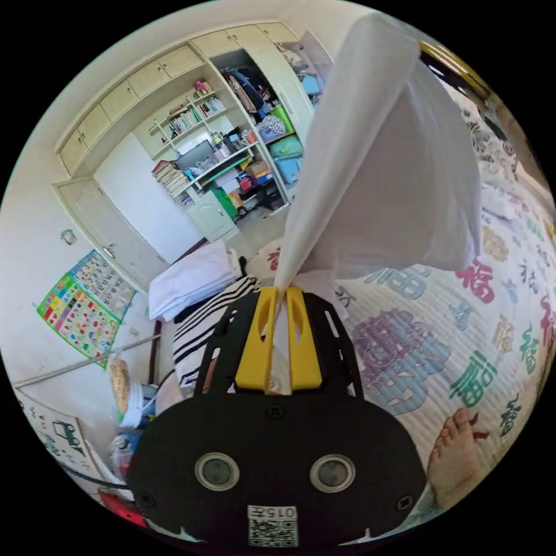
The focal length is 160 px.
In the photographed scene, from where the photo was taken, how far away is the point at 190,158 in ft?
4.713

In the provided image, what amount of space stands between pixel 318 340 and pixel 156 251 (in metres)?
3.004

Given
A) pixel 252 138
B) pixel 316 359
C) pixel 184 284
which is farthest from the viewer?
pixel 252 138

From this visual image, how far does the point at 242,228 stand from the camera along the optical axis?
2158 millimetres

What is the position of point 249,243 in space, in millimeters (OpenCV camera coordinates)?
(-342, -459, 1824)

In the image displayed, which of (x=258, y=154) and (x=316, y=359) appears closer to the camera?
(x=316, y=359)

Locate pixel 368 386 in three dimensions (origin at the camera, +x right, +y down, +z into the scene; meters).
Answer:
(0.167, 0.193, 0.242)

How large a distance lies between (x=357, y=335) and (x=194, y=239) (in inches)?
107.79

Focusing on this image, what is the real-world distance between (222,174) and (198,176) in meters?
0.293

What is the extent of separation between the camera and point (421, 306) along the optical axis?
0.275m

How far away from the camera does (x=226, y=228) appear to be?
202.0 cm

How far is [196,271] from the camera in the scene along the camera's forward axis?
0.502m

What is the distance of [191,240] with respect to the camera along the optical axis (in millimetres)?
2386

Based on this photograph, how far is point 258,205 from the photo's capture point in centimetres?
231.6

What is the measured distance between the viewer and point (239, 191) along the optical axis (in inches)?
80.17

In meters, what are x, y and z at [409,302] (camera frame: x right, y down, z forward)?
(0.295, 0.043, 0.296)

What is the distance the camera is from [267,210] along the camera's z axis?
84.57 inches

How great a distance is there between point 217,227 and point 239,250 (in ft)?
1.641

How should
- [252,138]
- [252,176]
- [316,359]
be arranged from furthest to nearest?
[252,176]
[252,138]
[316,359]

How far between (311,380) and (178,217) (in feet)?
8.953

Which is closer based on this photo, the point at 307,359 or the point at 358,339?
the point at 307,359

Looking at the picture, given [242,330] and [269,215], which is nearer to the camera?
[242,330]

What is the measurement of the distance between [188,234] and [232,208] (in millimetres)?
881
